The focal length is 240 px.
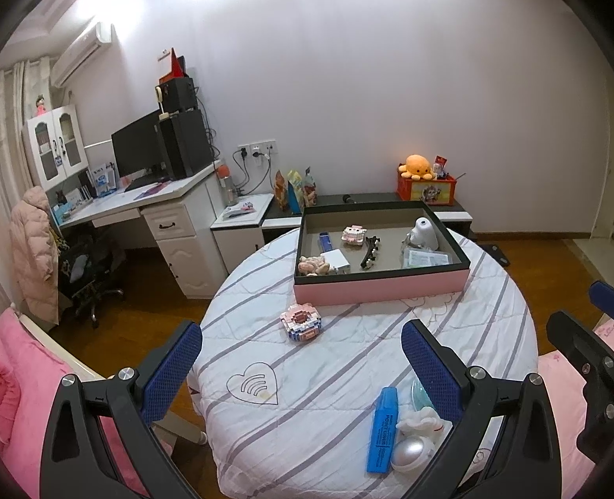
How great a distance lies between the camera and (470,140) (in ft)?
3.89

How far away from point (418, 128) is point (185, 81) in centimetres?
138.9

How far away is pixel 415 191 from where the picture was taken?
123.4 cm

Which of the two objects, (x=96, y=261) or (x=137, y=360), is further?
(x=96, y=261)

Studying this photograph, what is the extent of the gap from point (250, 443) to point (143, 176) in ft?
5.97

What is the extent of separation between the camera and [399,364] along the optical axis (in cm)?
26.6

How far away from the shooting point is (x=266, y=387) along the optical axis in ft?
0.85

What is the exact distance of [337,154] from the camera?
4.502 ft

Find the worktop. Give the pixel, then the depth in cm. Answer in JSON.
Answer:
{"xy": [344, 362], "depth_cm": 28.1}

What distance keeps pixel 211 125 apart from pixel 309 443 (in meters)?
1.61

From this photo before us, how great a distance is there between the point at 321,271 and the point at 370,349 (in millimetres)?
132

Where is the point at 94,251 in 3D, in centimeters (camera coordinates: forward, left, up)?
(129.5, 158.9, -0.6)

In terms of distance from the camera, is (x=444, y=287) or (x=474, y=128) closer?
(x=444, y=287)

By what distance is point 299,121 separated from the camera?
1278mm

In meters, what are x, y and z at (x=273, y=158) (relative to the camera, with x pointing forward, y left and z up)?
(1.415, 0.206, 0.563)

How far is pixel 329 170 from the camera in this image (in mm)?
1434

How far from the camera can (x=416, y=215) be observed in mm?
517

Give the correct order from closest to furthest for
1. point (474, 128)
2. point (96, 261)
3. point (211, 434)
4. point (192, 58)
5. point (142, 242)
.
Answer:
point (211, 434)
point (192, 58)
point (474, 128)
point (96, 261)
point (142, 242)
